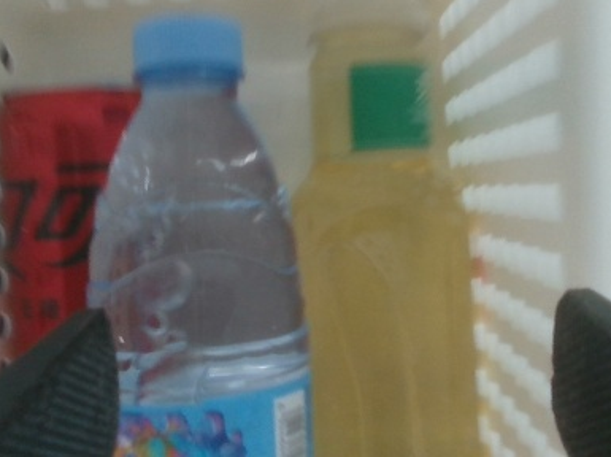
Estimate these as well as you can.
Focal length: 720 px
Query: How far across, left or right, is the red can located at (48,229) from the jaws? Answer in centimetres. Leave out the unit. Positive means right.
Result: -9.9
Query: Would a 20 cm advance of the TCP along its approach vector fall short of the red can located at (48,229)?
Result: No
